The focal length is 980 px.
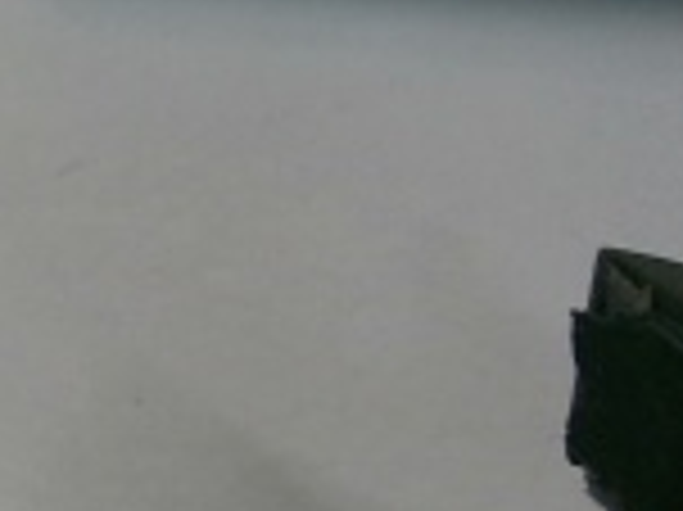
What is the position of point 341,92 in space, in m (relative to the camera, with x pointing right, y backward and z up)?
(0.000, -0.174, 0.028)

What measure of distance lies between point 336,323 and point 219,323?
18 mm

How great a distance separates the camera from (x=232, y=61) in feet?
0.567

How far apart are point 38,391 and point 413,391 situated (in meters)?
0.054

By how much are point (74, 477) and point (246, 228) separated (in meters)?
0.048

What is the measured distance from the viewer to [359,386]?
14.7cm

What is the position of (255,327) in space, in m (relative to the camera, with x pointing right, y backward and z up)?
(-0.013, -0.148, -0.011)

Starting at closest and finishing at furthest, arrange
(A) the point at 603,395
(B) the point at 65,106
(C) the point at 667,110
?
(A) the point at 603,395 → (B) the point at 65,106 → (C) the point at 667,110

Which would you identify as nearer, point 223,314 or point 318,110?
point 223,314

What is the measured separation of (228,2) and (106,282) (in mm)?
63

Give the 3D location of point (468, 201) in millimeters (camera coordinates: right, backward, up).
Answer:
(20, -168, 9)

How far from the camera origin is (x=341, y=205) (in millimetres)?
162

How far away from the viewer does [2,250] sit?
0.144 meters

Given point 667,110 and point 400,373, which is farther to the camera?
point 667,110

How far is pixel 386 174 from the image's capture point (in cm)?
16.7

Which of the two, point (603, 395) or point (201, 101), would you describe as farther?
point (201, 101)

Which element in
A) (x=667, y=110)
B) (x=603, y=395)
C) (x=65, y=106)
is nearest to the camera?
(x=603, y=395)

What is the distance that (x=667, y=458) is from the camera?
90 mm

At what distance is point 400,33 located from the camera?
0.184 metres

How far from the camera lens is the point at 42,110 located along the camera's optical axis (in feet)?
0.520

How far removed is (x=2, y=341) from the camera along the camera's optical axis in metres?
0.137

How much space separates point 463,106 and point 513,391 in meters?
0.053

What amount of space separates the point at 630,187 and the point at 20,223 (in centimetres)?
10.1
